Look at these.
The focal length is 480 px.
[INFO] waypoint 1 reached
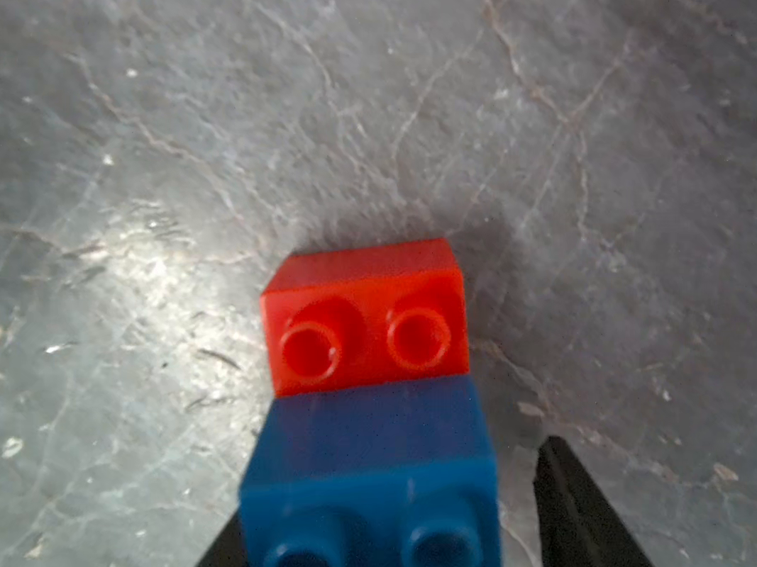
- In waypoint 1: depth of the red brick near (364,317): 3 in
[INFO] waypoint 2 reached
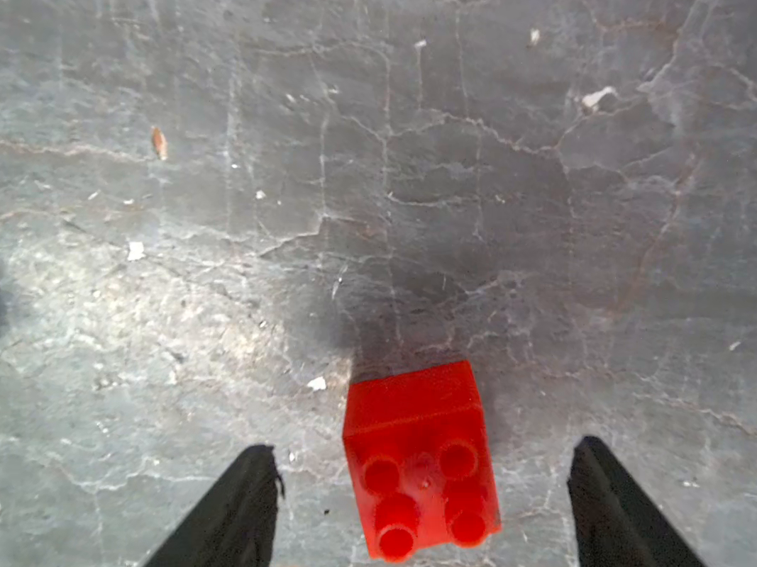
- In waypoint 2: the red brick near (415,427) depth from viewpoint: 4 in
